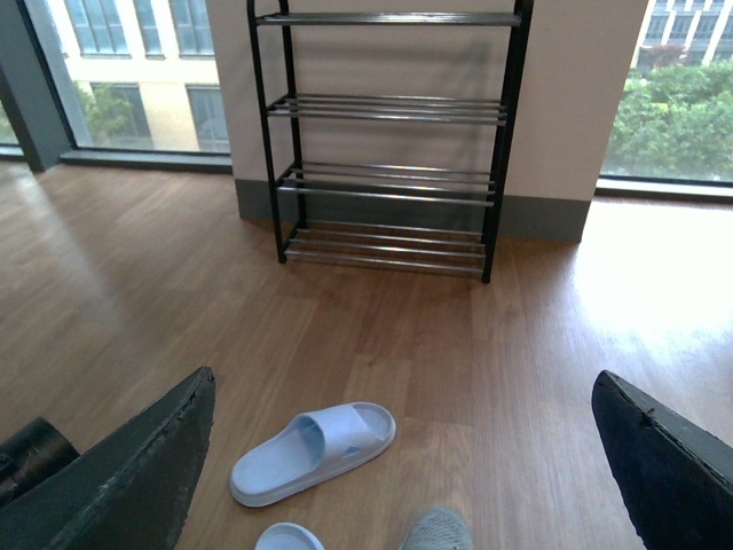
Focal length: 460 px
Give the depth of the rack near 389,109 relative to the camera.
44.4 inches

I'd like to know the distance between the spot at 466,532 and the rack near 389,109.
36.6 inches

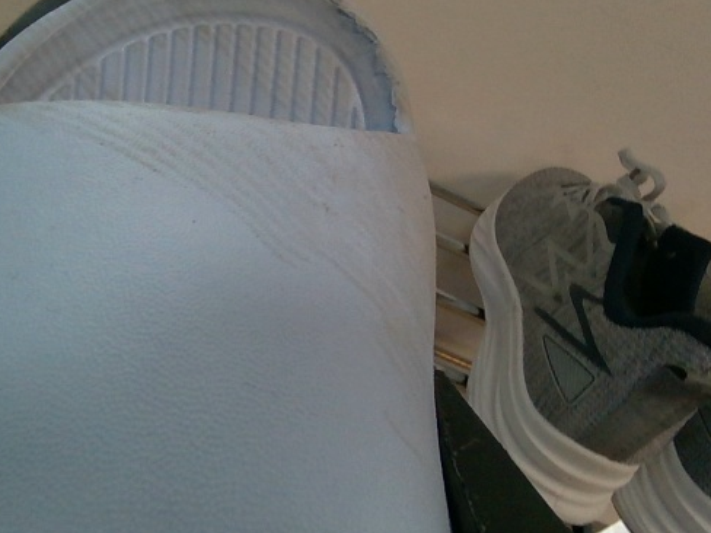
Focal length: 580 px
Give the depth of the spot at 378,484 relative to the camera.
2.6 inches

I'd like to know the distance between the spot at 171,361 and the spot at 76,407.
0.4 inches

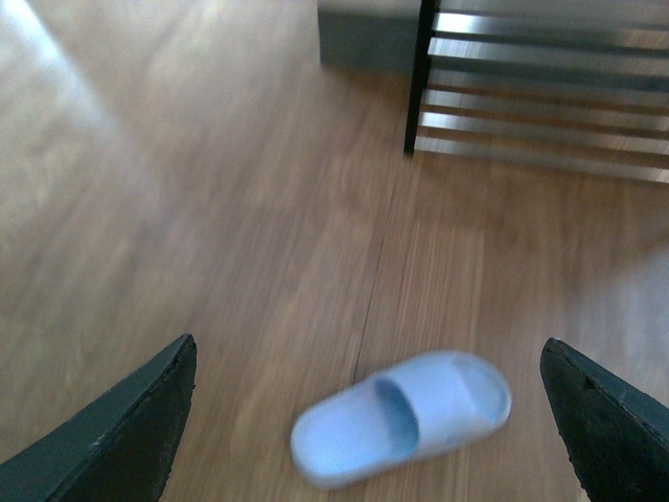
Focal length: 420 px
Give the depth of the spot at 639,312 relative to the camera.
20.3 inches

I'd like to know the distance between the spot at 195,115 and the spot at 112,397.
28.6 inches

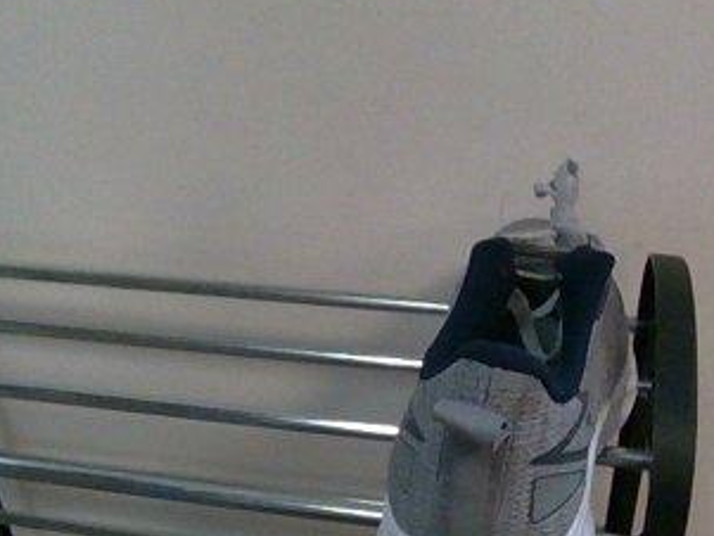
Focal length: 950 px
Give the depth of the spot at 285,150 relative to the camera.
21.7 inches

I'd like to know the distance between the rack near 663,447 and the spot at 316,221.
10.3 inches

